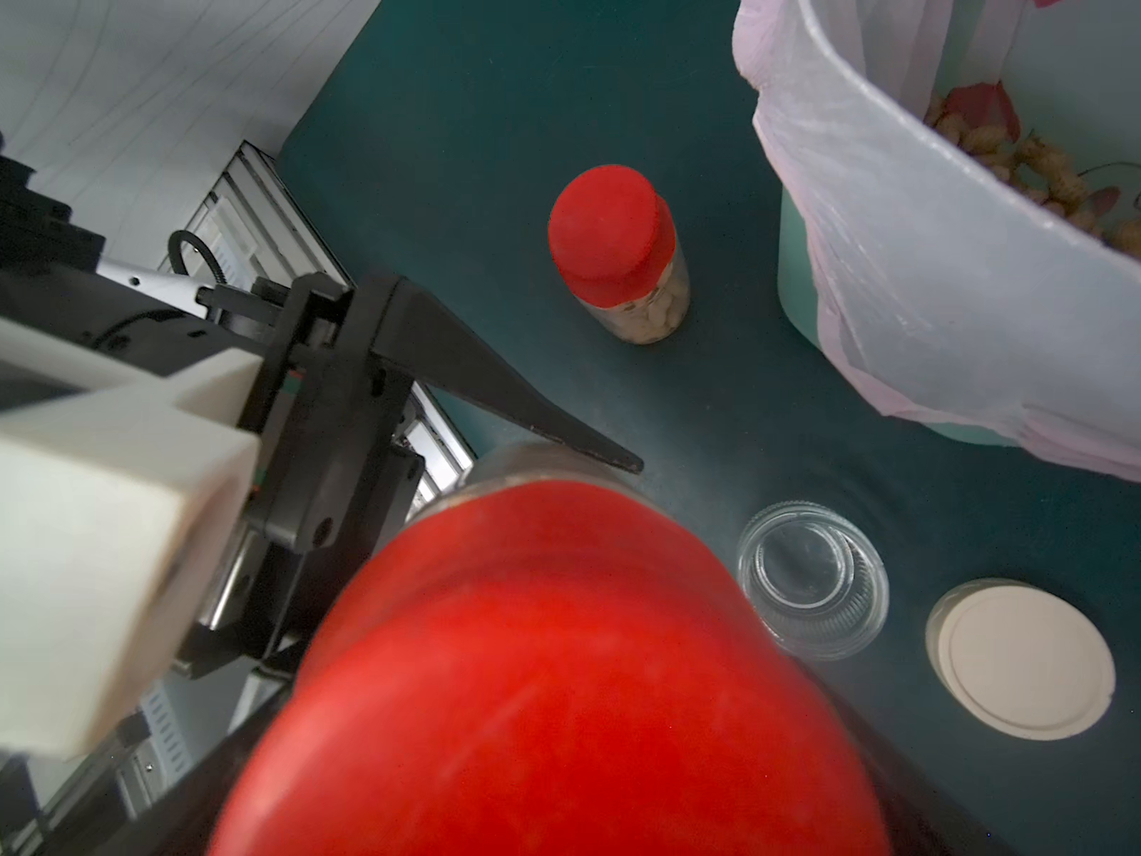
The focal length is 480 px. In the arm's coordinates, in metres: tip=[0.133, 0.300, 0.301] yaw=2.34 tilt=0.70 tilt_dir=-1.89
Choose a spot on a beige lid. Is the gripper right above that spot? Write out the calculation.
Beige lid: at (1021, 658)
Spot straight below the gripper: (687, 543)
Error right in the image ≈ 0.185 m
Error up in the image ≈ -0.051 m
Image right, in the arm's axes = (cos(yaw), sin(yaw)) = (cos(2.34), sin(2.34)) = (-0.696, 0.718)
Image up, in the arm's axes = (-sin(yaw), cos(yaw)) = (-0.718, -0.696)
Move = error right × image right + error up × image up = 0.185 × (-0.696, 0.718) + (-0.051) × (-0.718, -0.696) = (-0.092, 0.168) m
New position = tip + move = (0.133, 0.300) + (-0.092, 0.168) = (0.041, 0.468) m
Length of the move = √((-0.092)² + 0.168²) = 0.192 m
Lined up (within 0.02 m)? 0.192 ≥ 0.02, so no
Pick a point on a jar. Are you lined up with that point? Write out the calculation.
Jar: at (612, 233)
Spot straight below the gripper: (687, 543)
Error right in the image ≈ -0.023 m
Error up in the image ≈ 0.168 m
Image right, in the arm's axes = (cos(yaw), sin(yaw)) = (cos(2.34), sin(2.34)) = (-0.696, 0.718)
Image up, in the arm's axes = (-sin(yaw), cos(yaw)) = (-0.718, -0.696)
Move = error right × image right + error up × image up = -0.023 × (-0.696, 0.718) + 0.168 × (-0.718, -0.696) = (-0.105, -0.133) m
New position = tip + move = (0.133, 0.300) + (-0.105, -0.133) = (0.028, 0.167) m
Length of the move = √((-0.105)² + (-0.133)²) = 0.169 m
Lined up (within 0.02 m)? 0.169 ≥ 0.02, so no
